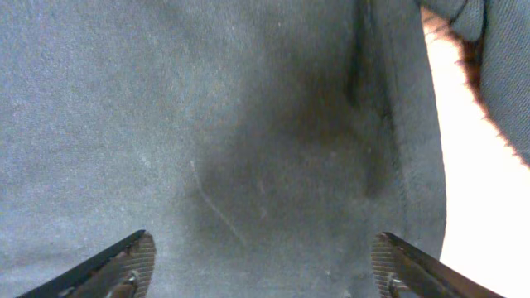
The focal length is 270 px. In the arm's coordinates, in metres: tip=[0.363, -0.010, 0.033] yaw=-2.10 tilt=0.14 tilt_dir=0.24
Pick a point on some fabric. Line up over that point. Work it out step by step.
Fabric: at (219, 123)
Spot straight below the gripper: (271, 191)
Gap right in the image ≈ -0.025 m
Gap up in the image ≈ 0.034 m
Image right, in the arm's axes = (cos(yaw), sin(yaw)) = (cos(-2.10), sin(-2.10)) = (-0.505, -0.863)
Image up, in the arm's axes = (-sin(yaw), cos(yaw)) = (0.863, -0.505)
Move = gap right × image right + gap up × image up = -0.025 × (-0.505, -0.863) + 0.034 × (0.863, -0.505) = (0.042, 0.004) m
New position = tip + move = (0.363, -0.010) + (0.042, 0.004) = (0.405, -0.006) m
Length of the move = √(0.042² + 0.004²) = 0.042 m
Lined up already (within 0.02 m)? 0.042 ≥ 0.02, so no
